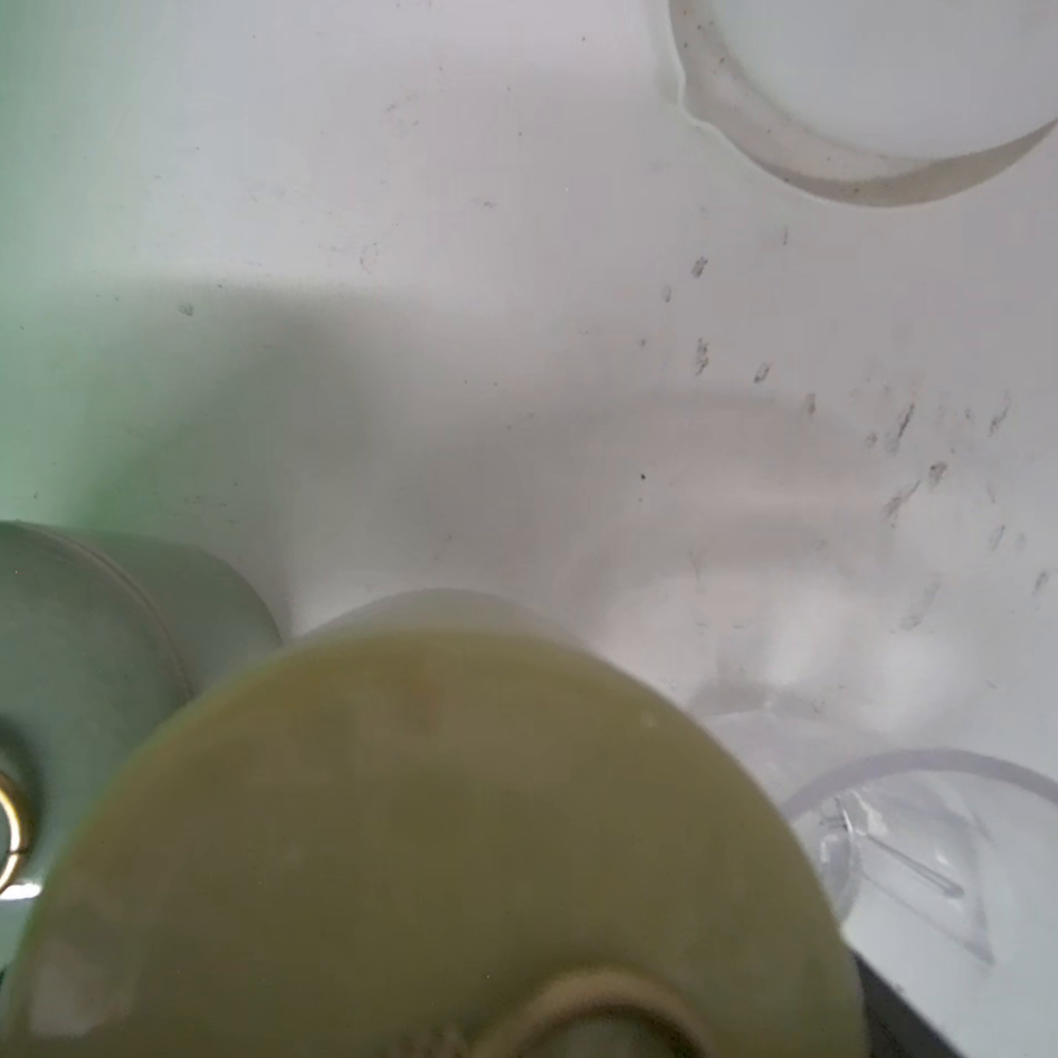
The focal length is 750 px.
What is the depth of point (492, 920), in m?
0.059
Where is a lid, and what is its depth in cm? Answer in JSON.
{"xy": [430, 883], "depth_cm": 6.0}
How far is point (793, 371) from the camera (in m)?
0.218
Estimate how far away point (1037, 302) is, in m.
0.218
